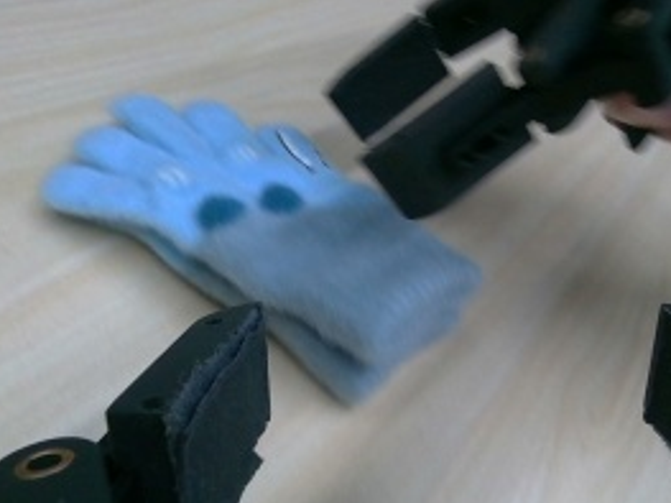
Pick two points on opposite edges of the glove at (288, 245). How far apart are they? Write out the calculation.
True span: about 13.3 cm
Edge pixels: (106, 125), (432, 340)
Span in pixels = sqrt((432 - 106)^2 + (340 - 125)^2) = 391 px
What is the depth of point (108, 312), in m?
0.156
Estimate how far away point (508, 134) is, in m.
0.138
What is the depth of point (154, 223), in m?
0.162
